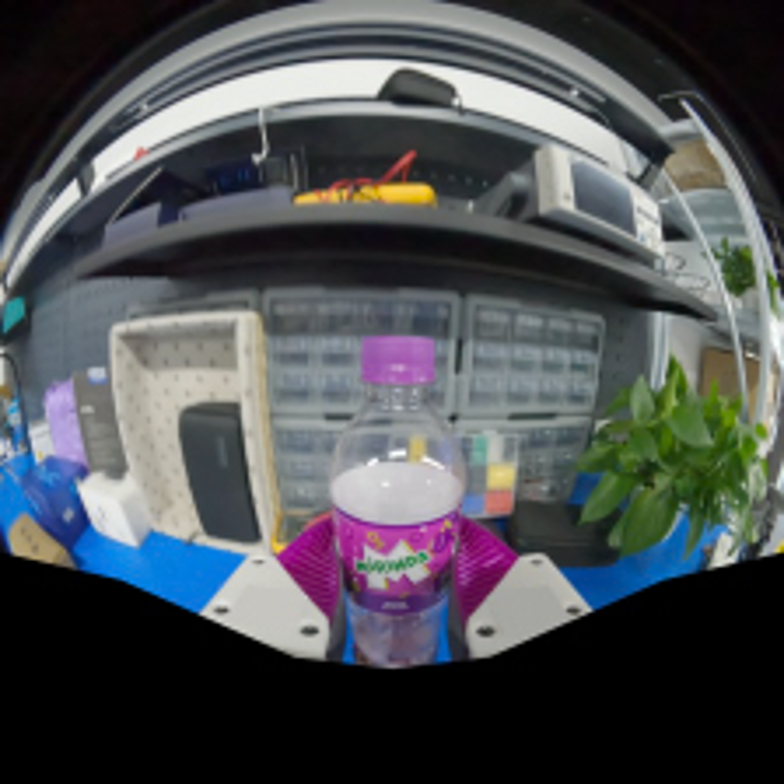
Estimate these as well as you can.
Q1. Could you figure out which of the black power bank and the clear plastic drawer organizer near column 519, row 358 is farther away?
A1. clear plastic drawer organizer

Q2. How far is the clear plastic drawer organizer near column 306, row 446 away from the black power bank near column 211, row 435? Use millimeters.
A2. 153

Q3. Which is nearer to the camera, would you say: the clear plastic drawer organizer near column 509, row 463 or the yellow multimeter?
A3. yellow multimeter

